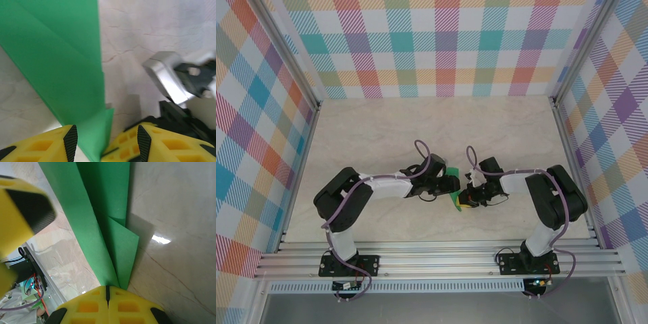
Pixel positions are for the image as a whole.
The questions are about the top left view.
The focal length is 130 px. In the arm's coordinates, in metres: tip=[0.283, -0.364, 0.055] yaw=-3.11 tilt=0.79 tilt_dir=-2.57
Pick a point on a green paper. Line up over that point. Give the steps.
Green paper: at (61, 61)
Spot straight below the gripper: (83, 119)
Error right in the picture ≈ -0.018 m
Error up in the picture ≈ 0.050 m
Picture right, in the arm's axes = (cos(yaw), sin(yaw)) = (cos(-3.11), sin(-3.11)) = (-1.000, -0.032)
Picture up, in the arm's axes = (-sin(yaw), cos(yaw)) = (0.032, -1.000)
Move = error right × picture right + error up × picture up = -0.018 × (-1.000, -0.032) + 0.050 × (0.032, -1.000) = (0.020, -0.049) m
New position = tip + move = (0.283, -0.364) + (0.020, -0.049) = (0.303, -0.413) m
Length of the move = √(0.020² + (-0.049)²) = 0.053 m
Lined up already (within 0.02 m)? 0.053 ≥ 0.02, so no
